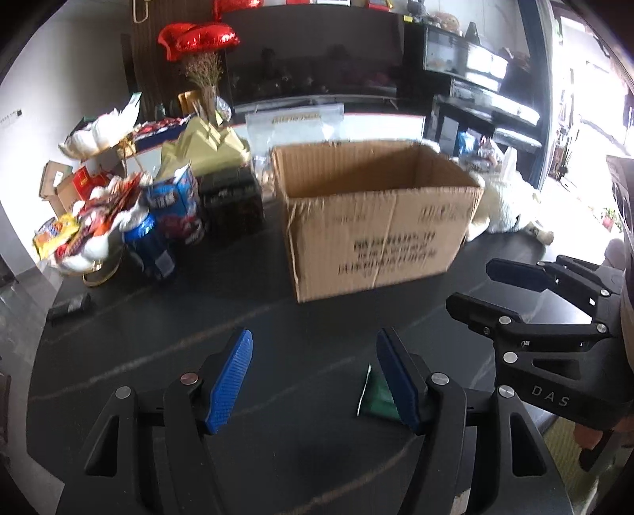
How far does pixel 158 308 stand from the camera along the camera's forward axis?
30.9 centimetres

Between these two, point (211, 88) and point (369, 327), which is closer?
point (369, 327)

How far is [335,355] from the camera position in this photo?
0.263 metres

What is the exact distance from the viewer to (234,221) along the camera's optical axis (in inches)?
16.20

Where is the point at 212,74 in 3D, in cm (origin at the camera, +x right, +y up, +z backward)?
(-61.5, 117.9, -102.3)

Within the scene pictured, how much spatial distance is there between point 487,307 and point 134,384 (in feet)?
1.226

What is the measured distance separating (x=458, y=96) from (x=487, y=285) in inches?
57.60

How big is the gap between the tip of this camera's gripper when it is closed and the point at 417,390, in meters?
0.070

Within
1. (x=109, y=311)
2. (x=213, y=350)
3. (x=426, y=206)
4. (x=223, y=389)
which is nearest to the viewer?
(x=223, y=389)

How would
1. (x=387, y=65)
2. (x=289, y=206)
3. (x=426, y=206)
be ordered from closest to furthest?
(x=289, y=206)
(x=426, y=206)
(x=387, y=65)

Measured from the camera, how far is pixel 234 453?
7.32 inches

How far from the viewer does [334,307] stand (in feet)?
1.003

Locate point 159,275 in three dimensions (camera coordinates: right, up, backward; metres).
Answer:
(-0.243, -0.009, -0.327)

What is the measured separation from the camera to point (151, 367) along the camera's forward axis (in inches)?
9.64

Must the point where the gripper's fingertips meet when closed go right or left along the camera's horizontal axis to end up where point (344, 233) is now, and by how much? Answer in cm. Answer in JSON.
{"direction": "right", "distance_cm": 3.0}

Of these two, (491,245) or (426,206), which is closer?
(426,206)

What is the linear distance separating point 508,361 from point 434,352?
0.203m

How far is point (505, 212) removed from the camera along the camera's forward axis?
35.6 centimetres

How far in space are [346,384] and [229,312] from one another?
17.5cm

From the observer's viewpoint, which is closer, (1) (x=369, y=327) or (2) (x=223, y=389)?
(2) (x=223, y=389)

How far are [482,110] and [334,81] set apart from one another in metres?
1.056

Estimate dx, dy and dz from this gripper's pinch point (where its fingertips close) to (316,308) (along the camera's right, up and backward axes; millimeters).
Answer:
(3, -15, -175)

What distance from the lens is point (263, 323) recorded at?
29.3 centimetres

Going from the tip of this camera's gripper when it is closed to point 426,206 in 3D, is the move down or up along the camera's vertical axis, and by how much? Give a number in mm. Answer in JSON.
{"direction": "up", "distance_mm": 101}

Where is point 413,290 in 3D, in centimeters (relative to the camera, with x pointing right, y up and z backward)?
(13.8, -2.9, -31.9)

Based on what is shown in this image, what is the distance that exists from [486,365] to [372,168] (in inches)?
12.69

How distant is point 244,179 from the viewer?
0.388m
